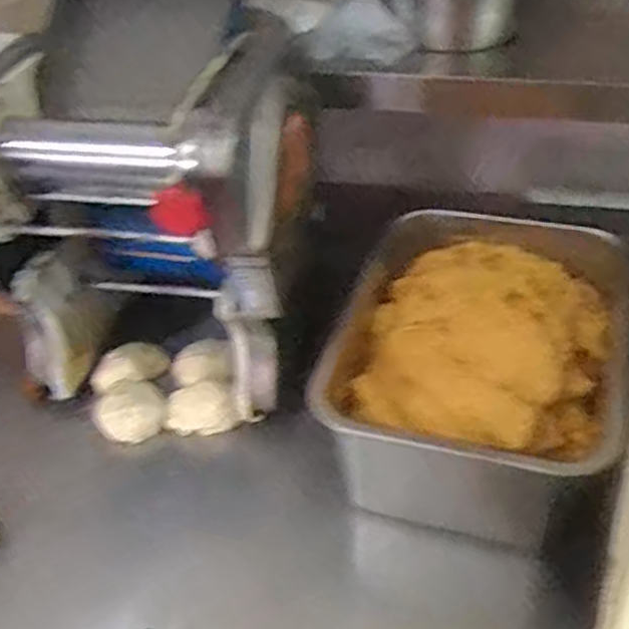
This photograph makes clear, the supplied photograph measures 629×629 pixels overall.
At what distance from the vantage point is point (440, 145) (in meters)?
1.089

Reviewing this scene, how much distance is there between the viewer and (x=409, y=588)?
0.771m

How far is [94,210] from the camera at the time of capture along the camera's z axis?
71.7 centimetres

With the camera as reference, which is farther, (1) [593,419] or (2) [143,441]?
(2) [143,441]

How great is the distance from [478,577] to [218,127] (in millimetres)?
490

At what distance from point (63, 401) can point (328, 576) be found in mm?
357

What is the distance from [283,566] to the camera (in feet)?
2.699

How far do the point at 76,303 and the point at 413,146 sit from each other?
51.0cm

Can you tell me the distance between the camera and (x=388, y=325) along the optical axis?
0.765 meters

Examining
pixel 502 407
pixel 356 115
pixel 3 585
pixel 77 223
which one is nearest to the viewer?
pixel 502 407

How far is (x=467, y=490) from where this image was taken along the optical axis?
726 mm

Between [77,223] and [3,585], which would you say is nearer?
[77,223]

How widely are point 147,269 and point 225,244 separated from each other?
0.216 m

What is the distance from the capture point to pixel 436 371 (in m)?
0.675

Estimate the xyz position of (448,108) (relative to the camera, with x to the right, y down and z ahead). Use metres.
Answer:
(0.180, -0.275, 1.032)

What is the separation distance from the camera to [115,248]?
32.57 inches

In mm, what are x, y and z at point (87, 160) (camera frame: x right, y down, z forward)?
(-200, -136, 685)

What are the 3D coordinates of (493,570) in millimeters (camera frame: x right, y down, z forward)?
(175, 250, 738)

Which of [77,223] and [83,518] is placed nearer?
[77,223]

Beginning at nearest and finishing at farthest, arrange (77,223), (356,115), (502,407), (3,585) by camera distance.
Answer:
(502,407), (77,223), (3,585), (356,115)

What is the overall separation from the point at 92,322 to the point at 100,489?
0.625 ft

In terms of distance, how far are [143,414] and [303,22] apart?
0.454 metres

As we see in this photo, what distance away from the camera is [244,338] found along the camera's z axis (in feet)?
2.511
